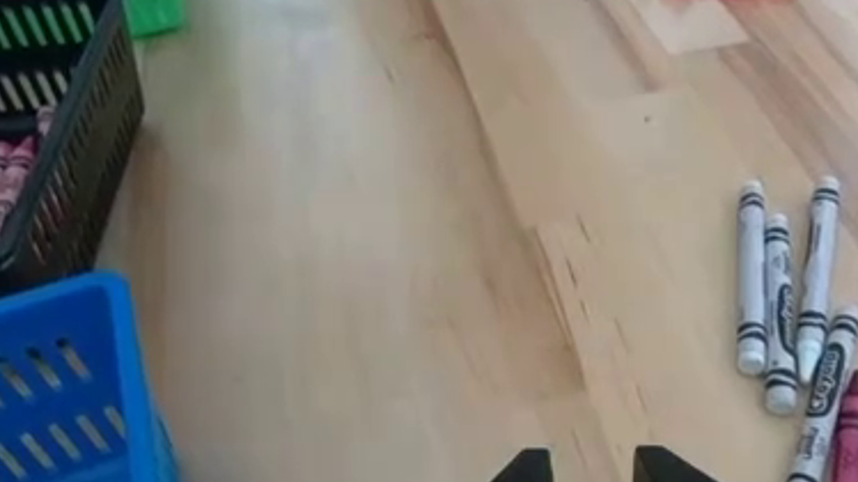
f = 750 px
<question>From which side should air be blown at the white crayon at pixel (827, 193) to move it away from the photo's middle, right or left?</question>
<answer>Left.</answer>
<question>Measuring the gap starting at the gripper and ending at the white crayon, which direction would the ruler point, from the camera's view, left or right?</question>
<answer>Right.</answer>
